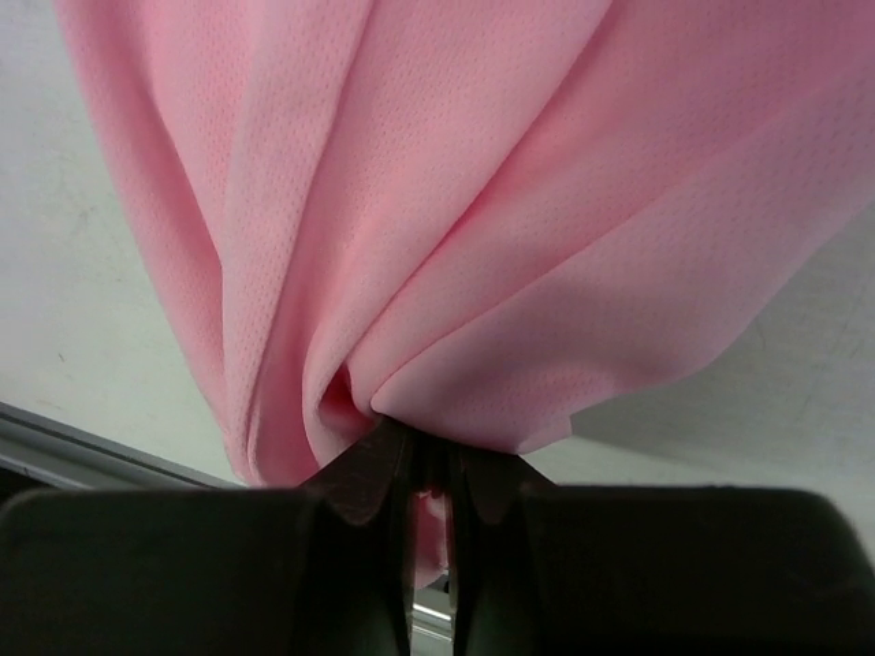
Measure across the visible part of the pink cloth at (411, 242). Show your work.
Actual size ≈ 16.0 cm
Endpoints: (138, 242), (822, 242)
Size in pixels = 822 - 138 = 684 px
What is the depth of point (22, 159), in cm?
15.7
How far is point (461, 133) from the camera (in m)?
0.107
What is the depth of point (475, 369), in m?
0.107
